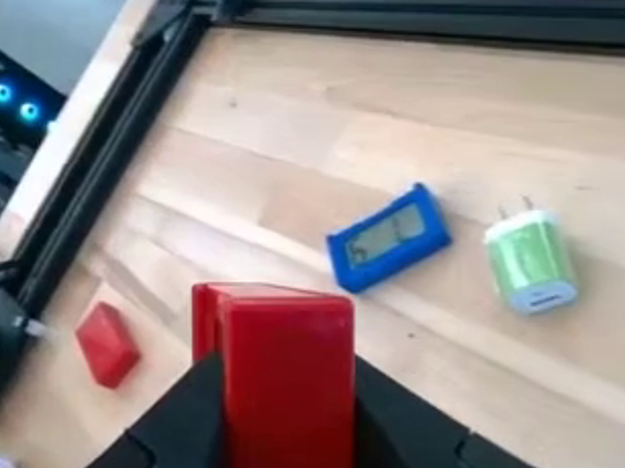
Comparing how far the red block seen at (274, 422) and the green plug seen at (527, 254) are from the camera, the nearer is the red block.
